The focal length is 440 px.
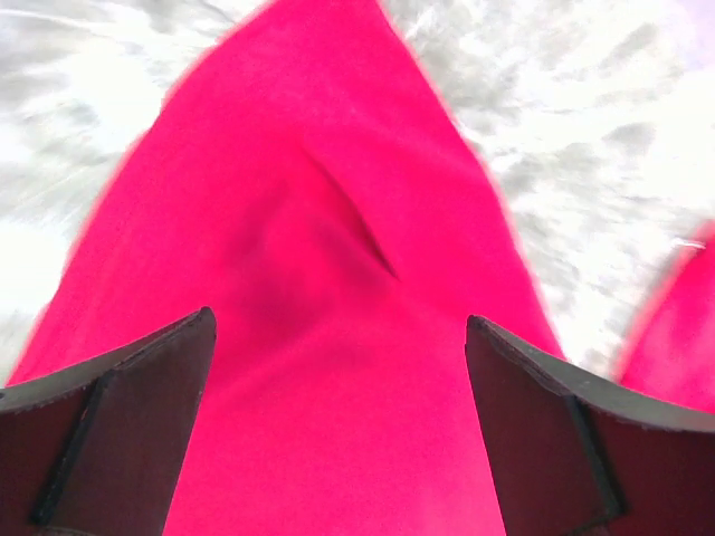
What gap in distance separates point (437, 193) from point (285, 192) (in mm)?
91

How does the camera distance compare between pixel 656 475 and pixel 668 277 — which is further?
pixel 668 277

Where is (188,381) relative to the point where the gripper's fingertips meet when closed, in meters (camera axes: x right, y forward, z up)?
(-0.043, -0.021, -0.015)

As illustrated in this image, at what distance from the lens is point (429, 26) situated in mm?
241

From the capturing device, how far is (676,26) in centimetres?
29.9

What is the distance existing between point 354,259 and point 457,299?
76mm

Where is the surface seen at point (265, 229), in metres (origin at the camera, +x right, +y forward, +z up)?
(-0.048, 0.234, 0.022)

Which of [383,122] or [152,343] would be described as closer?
[152,343]

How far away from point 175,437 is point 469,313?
209 mm

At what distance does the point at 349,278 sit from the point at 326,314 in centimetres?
2.5

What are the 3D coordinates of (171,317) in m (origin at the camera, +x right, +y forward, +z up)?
(-0.096, 0.226, -0.024)

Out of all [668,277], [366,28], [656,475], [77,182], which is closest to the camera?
[656,475]

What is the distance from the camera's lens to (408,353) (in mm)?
277

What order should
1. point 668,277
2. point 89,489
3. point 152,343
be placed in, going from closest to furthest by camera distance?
1. point 89,489
2. point 152,343
3. point 668,277

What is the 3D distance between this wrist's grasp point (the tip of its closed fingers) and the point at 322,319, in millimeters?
107

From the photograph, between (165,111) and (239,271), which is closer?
(165,111)

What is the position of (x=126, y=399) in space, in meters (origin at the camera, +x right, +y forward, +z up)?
(-0.050, 0.094, -0.028)

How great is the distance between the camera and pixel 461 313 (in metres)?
0.285

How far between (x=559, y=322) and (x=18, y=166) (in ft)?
1.114

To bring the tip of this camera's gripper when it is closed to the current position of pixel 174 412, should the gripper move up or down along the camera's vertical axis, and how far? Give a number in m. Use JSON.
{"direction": "down", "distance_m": 0.021}

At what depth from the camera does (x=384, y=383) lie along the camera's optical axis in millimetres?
275

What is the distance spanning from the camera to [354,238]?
0.824ft

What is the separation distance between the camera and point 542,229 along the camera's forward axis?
0.982 feet

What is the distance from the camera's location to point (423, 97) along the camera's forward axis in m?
0.248

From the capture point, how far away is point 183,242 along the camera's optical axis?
0.221 m

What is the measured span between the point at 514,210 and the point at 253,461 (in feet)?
0.743

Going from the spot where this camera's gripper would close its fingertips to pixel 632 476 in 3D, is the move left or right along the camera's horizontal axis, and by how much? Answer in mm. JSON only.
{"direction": "right", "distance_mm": 44}
